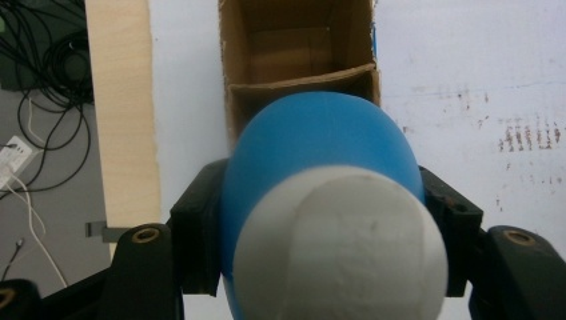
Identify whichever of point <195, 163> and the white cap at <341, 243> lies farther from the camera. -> Point <195, 163> is the farther one.
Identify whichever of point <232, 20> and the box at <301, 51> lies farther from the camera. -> The box at <301, 51> is the farther one.
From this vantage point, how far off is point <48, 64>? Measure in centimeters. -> Point <48, 64> sits about 89.6 cm away.
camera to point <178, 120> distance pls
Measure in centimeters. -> Close to 34.8 cm.
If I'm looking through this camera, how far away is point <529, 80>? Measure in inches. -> The camera is 13.4 in from point <529, 80>.
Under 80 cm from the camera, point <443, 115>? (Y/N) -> Y
